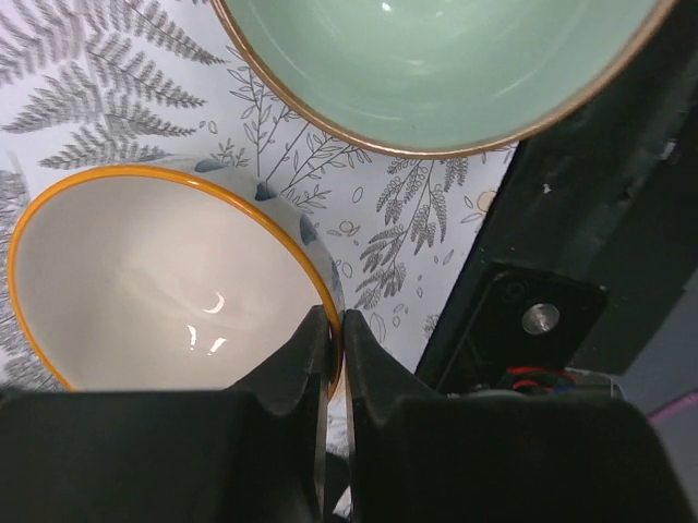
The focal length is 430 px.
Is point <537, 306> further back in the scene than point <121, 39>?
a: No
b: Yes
b
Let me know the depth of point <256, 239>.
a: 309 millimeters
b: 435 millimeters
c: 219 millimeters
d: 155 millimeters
d
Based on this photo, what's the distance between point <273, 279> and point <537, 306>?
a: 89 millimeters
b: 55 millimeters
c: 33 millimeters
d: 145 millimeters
d
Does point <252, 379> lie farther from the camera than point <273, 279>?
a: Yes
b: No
b
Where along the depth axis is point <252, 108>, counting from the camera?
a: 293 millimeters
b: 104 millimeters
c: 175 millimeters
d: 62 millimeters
c
